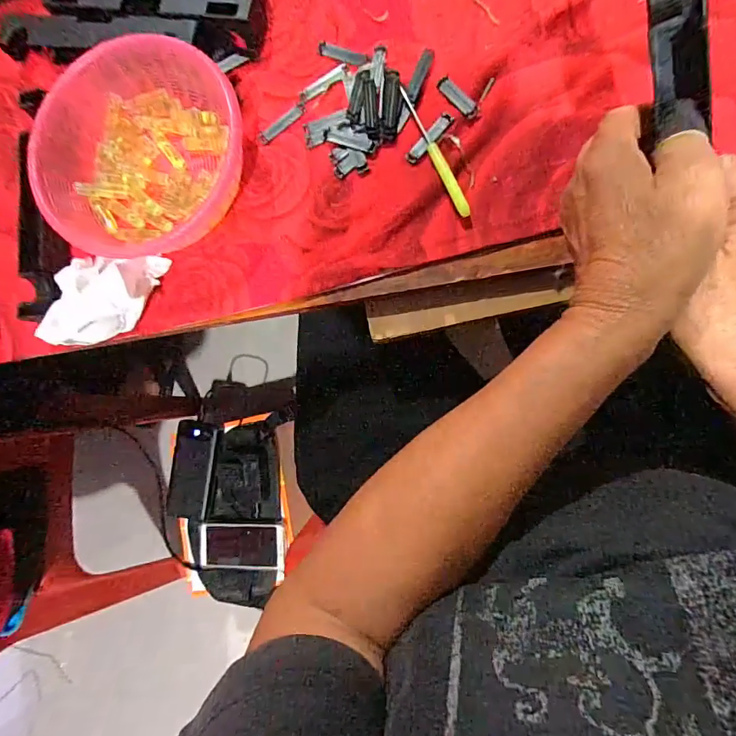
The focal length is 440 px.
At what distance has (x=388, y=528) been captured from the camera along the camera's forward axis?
0.712ft

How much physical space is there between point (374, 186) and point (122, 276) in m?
0.209

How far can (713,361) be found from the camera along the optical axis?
0.233m

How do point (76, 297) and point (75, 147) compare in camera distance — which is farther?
point (75, 147)

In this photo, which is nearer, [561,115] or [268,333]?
[561,115]

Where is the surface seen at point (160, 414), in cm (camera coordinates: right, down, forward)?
(-40.3, 9.0, 86.0)

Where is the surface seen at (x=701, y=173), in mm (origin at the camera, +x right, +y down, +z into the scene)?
(146, -85, 194)

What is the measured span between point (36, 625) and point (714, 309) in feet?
2.499

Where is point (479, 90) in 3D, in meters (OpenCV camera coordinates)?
(0.086, -0.214, 0.342)

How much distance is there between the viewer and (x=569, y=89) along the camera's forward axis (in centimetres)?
32.8

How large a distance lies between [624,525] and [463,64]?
0.345 meters

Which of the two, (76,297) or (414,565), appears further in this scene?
(76,297)

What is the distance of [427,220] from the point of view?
34.3 cm

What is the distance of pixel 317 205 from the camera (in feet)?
1.175

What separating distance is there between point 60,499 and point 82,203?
0.409m

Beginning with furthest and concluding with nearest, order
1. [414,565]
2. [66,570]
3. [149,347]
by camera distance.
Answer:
[149,347], [66,570], [414,565]

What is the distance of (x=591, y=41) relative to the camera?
12.80 inches

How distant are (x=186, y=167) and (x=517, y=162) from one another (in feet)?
0.886

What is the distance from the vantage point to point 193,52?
336 mm

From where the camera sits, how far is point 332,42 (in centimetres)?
36.4

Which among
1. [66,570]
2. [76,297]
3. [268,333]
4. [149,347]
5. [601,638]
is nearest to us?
[601,638]

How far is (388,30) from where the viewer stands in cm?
35.7

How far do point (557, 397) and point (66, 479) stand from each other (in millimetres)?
637
